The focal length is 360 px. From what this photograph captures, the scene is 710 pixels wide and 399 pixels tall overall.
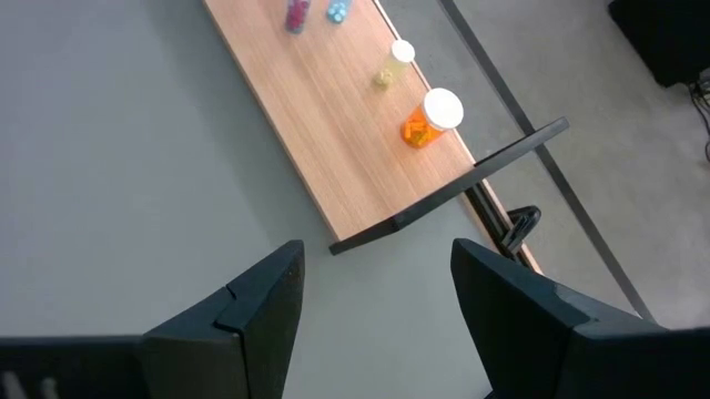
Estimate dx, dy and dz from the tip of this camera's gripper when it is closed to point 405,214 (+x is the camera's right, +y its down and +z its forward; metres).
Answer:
(0.026, -0.007, 0.135)

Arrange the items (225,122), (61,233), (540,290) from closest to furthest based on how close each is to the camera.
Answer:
(540,290), (61,233), (225,122)

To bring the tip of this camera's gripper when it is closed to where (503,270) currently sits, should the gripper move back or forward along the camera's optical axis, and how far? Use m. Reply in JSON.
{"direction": "back", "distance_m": 0.028}

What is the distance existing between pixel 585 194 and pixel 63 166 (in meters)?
1.859

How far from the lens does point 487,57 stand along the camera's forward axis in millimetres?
1647

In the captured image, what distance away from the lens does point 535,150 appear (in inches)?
62.98

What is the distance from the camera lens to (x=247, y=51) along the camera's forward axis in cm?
39.1

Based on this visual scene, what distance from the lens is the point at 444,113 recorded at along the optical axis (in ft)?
1.194

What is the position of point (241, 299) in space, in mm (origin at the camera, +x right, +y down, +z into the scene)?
(-21, 20, 69)

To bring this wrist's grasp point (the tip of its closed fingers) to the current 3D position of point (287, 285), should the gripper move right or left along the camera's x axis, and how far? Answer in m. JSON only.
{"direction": "left", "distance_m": 0.025}

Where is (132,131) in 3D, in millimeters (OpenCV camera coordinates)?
(-229, -70, 377)

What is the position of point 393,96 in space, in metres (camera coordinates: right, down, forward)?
(0.051, -0.120, 0.430)

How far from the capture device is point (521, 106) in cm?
163.6

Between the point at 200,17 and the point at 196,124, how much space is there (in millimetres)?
141

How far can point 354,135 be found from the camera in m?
0.403

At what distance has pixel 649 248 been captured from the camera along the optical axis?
1663 mm

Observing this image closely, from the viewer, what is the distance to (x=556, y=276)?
58.16 inches

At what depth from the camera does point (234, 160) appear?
40.1 centimetres

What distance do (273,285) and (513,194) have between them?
1592 millimetres

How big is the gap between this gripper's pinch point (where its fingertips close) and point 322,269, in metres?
0.300

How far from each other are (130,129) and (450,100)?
1.104ft

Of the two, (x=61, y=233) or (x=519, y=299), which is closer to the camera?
(x=519, y=299)

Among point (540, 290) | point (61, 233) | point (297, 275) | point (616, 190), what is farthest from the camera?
point (616, 190)

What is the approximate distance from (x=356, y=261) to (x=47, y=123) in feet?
1.137

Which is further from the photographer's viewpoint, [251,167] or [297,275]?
[251,167]

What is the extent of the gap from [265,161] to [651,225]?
2015mm
